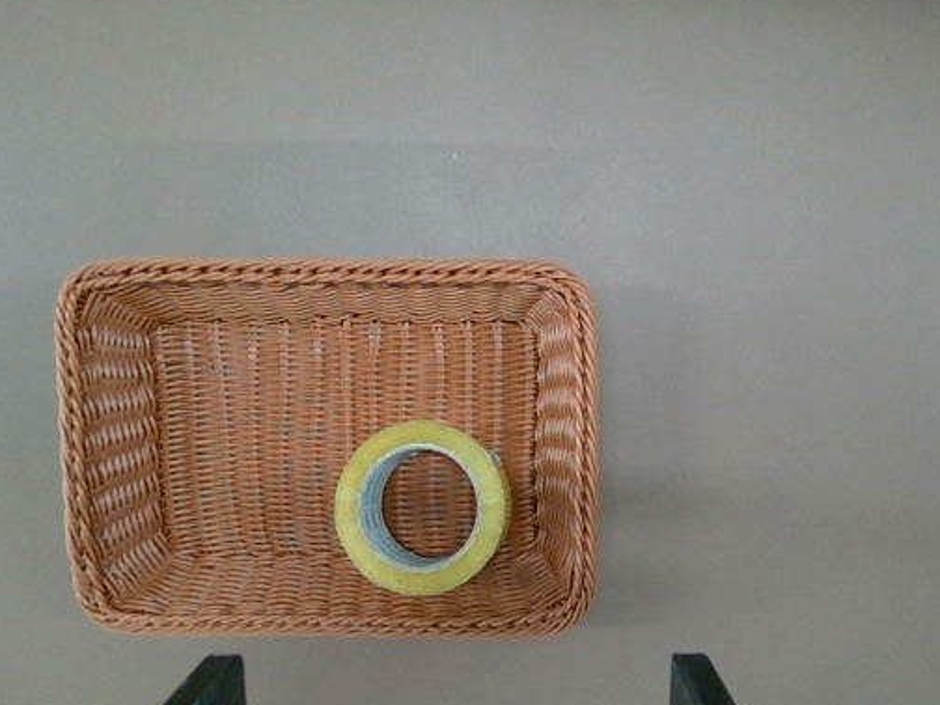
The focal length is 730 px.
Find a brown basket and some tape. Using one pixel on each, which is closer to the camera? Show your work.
Brown basket: pixel (224, 381), depth ≈ 51.2 cm
Tape: pixel (381, 558), depth ≈ 45.8 cm
Compare the depths: 45.8 < 51.2
Closer: tape
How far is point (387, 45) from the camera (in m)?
0.49
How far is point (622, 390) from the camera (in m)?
0.52
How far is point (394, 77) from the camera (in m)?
0.50
